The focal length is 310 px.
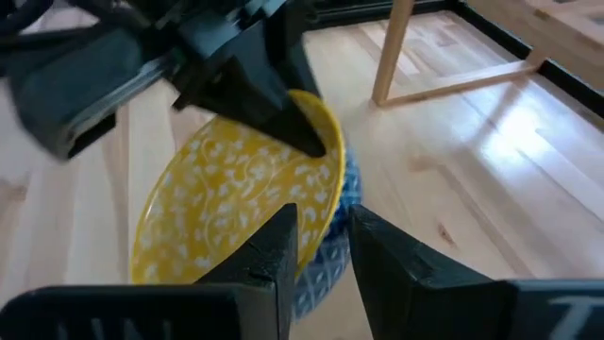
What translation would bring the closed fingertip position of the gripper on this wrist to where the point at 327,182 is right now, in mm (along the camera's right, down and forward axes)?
(2, -12, 43)

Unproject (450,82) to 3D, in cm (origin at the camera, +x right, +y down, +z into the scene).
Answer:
(19.1, -11.0, 39.0)

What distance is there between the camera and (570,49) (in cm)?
15.8

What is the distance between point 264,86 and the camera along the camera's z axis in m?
0.142

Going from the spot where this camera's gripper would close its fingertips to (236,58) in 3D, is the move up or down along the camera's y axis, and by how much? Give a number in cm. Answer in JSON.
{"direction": "up", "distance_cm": 6.5}

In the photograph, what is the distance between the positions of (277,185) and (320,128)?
0.041 m

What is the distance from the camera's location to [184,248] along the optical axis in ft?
0.548

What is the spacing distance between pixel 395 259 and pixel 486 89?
40.8 centimetres

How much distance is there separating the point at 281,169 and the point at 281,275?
0.373ft

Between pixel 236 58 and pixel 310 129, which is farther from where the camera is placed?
pixel 310 129

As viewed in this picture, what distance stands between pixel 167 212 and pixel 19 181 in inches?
8.06

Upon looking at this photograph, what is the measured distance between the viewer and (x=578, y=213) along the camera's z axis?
11.14 inches

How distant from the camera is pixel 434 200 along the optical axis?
0.286 m

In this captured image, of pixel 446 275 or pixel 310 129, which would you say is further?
pixel 310 129

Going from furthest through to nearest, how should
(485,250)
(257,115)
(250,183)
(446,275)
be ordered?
1. (485,250)
2. (250,183)
3. (257,115)
4. (446,275)

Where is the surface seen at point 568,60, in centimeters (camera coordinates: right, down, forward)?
(14.1, -5.7, 16.1)

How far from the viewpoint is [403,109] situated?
362 millimetres

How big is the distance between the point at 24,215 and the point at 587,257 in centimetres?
47.4

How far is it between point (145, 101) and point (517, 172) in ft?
1.337

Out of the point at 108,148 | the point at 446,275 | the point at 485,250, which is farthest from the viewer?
the point at 108,148

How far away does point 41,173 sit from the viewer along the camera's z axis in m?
0.283

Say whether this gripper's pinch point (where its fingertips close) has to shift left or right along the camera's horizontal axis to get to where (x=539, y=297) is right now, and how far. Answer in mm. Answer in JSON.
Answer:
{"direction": "right", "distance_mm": 18}

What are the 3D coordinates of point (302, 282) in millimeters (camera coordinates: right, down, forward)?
(1, 41, 112)

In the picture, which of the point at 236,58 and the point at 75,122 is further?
the point at 236,58

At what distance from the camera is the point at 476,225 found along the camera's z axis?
0.890 feet

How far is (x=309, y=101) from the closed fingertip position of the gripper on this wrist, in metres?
0.066

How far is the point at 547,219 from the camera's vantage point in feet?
0.912
